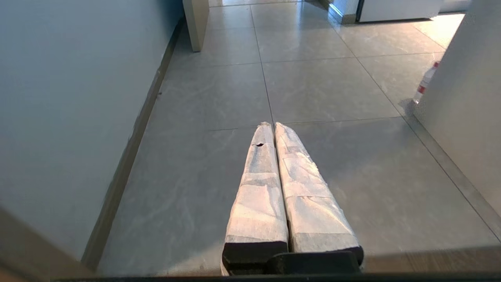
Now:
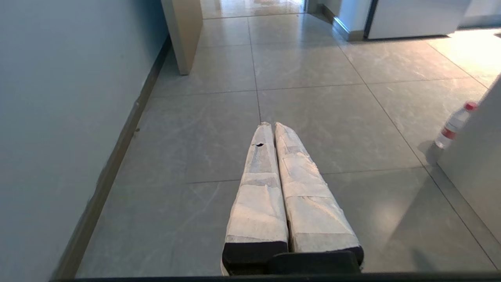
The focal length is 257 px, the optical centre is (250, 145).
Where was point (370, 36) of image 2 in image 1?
[361, 19]
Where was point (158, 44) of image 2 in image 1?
[171, 28]
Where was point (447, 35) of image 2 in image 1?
[430, 18]
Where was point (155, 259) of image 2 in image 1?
[186, 179]
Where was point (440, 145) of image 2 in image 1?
[417, 102]
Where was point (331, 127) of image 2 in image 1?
[326, 89]
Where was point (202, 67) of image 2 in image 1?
[212, 46]
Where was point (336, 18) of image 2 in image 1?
[330, 4]
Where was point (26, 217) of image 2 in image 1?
[96, 132]
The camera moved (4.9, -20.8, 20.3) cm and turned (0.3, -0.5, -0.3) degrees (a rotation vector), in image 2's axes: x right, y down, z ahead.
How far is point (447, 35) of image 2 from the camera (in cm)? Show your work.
In image 1: (430, 18)
Lens distortion: small
Corrected for the turn = (430, 18) rotated by (-0.3, 0.5, 0.3) degrees = (434, 20)
Parallax in y = 20 - 35 = -15 px
Pixels from centre = 20 - 145 = -125 px
Depth = (focal length * move down - pixels from centre * move ahead) / parallax = (257 * (-20.8) - (-125) * 20.3) / (-15) = (-5345.6 - (-2537.5)) / (-15) = -2808.1 / (-15) = 187.2 cm
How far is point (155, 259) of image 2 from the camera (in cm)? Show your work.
In image 1: (186, 179)
Lens distortion: small
Corrected for the turn = (186, 179) rotated by (-0.3, 0.5, 0.3) degrees = (188, 180)
Parallax in y = 180 - 259 = -79 px
Pixels from centre = 180 - 145 = 35 px
Depth = (focal length * move down - pixels from centre * move ahead) / parallax = (257 * (-20.8) - 35 * 20.3) / (-79) = (-5345.6 - 710.5) / (-79) = -6056.1 / (-79) = 76.7 cm
